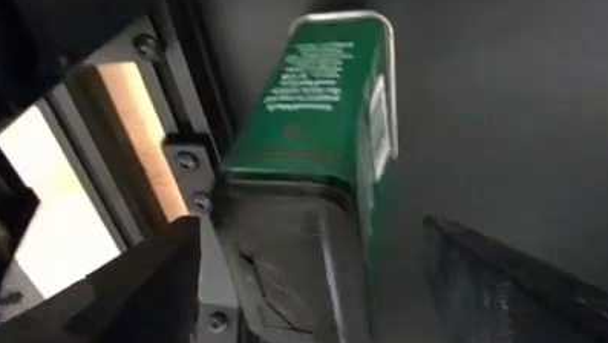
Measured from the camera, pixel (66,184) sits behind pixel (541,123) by 2.4 in.
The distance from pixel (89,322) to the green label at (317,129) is 2.4 in.
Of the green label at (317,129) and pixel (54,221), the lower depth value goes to the green label at (317,129).
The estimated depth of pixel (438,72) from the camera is 6.5 in.
